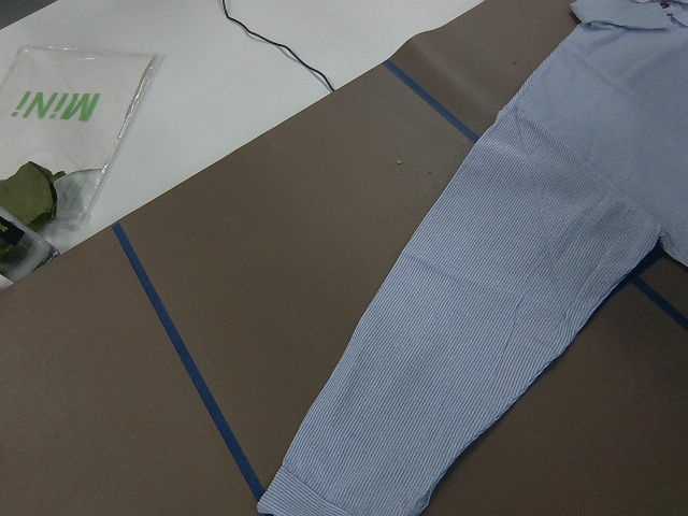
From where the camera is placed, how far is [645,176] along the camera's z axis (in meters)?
0.533

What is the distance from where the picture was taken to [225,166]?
0.611 m

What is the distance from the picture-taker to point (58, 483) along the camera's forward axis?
46.1 centimetres

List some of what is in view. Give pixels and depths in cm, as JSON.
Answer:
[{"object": "plastic bag", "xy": [66, 118], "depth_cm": 83.4}, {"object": "stretched sleeve", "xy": [483, 321], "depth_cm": 48.2}]

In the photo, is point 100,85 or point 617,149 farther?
point 100,85

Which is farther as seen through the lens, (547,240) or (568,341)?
(547,240)

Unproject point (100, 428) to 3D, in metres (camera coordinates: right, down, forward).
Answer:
(-0.235, 0.161, 0.480)

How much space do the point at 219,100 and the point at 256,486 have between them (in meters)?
0.608

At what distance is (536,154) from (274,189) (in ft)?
0.987

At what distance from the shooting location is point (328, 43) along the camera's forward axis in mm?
847

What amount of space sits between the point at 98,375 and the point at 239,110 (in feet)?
1.546

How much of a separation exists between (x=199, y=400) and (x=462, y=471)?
0.250 meters

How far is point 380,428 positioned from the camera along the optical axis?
449 millimetres

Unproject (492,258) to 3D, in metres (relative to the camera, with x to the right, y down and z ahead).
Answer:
(0.151, -0.003, 0.511)

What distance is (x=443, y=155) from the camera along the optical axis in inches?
22.78

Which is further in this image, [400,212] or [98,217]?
[98,217]

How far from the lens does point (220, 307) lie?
0.524 meters

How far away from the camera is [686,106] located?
1.863ft
